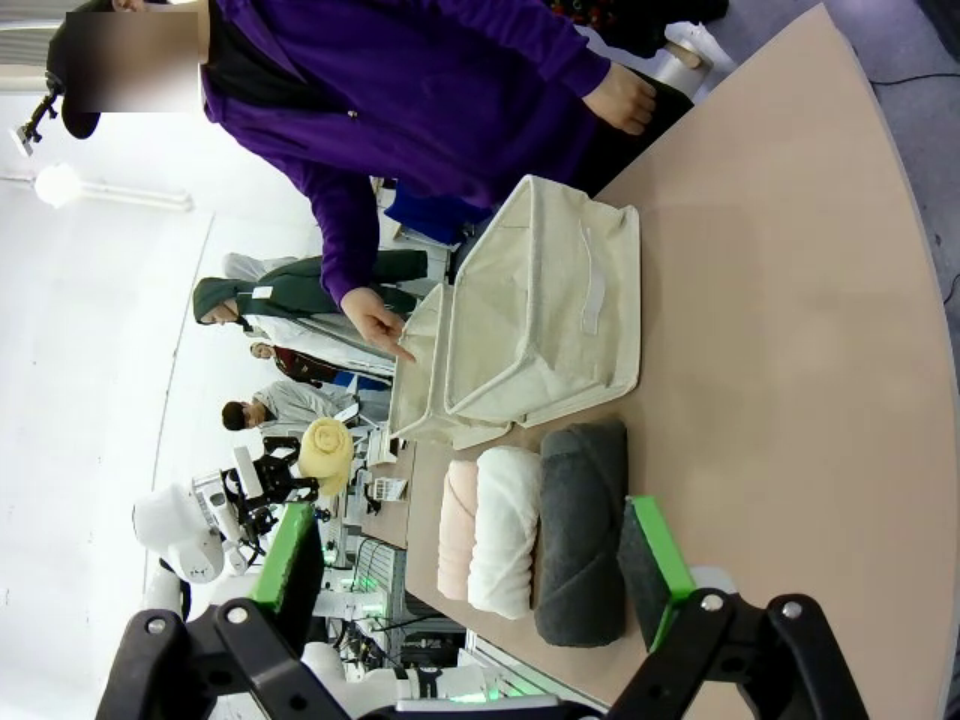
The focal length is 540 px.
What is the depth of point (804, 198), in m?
0.359
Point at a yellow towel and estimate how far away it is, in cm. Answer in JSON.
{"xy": [324, 461], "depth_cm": 82.8}
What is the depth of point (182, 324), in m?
5.237
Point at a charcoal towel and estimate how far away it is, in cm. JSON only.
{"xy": [581, 600], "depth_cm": 45.4}
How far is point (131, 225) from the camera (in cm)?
501.9
